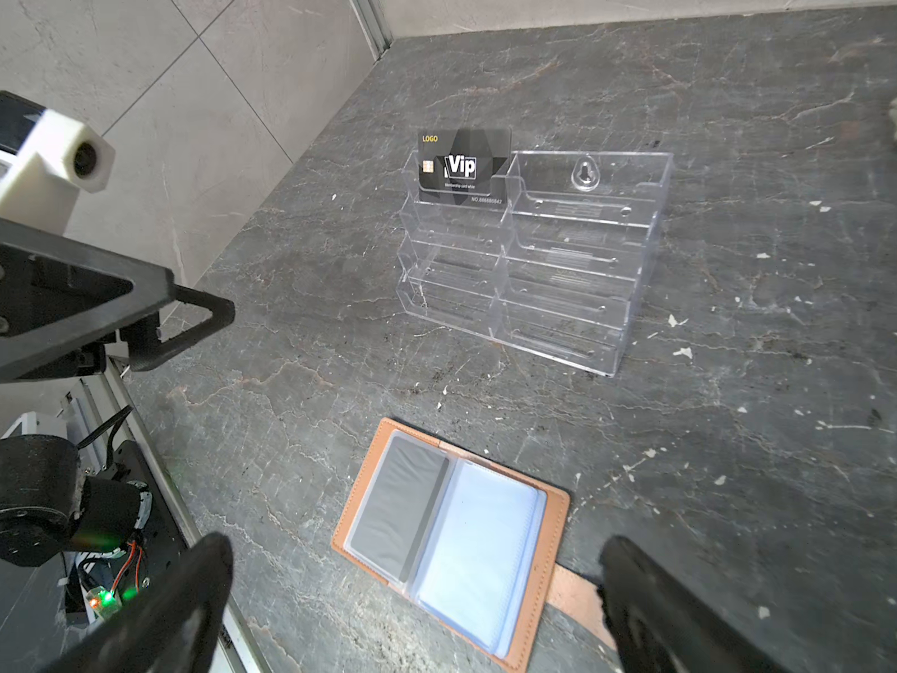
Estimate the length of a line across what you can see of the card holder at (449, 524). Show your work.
True span ≈ 15.9 cm
Edges: (347, 503), (549, 586)
Apparent span = √((549 − 347)² + (586 − 503)²) = 218 px
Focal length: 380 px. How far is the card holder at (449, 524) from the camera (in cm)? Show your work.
Distance = focal length × true span ÷ apparent span = 380 × 15.9 ÷ 218 = 27.7 cm
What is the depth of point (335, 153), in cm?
58.7
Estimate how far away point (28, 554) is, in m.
0.31
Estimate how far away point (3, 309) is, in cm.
15.8
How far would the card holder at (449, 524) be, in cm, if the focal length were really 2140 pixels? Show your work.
Distance = focal length × true span ÷ apparent span = 2140 × 15.9 ÷ 218 = 156.1 cm
